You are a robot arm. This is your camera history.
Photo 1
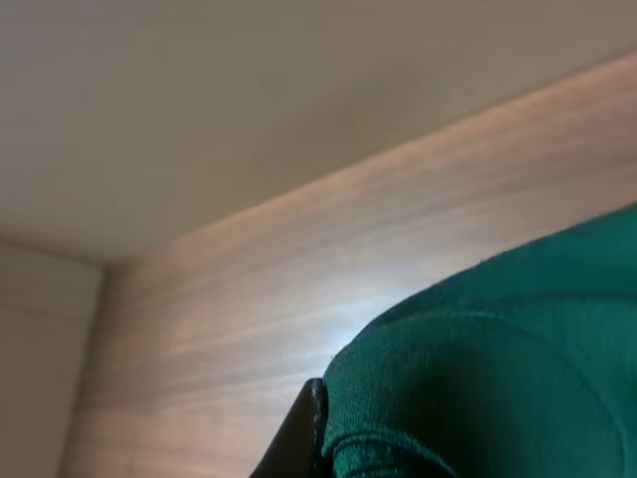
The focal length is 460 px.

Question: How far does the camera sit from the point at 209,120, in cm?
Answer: 46.6 centimeters

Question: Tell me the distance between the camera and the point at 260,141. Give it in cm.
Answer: 50.0 centimeters

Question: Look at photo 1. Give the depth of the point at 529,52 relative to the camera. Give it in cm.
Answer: 35.7 centimeters

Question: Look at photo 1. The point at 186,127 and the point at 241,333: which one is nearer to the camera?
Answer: the point at 186,127

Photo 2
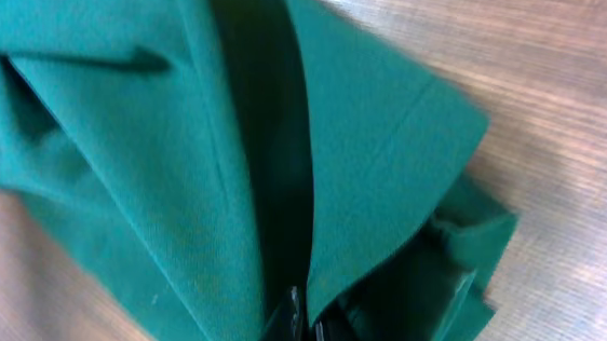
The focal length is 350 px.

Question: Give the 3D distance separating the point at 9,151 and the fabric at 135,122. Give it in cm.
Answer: 12.5 centimeters

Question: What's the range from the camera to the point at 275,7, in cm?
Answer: 15.3 centimeters

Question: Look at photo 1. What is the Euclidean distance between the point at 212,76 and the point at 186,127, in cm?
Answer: 9.1 centimeters

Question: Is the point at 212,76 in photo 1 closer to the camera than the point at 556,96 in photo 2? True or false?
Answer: false

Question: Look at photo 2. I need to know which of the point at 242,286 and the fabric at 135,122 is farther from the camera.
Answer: the fabric at 135,122

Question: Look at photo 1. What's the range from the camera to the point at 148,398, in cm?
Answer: 70.2 centimeters

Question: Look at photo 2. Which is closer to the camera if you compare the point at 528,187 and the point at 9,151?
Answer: the point at 528,187

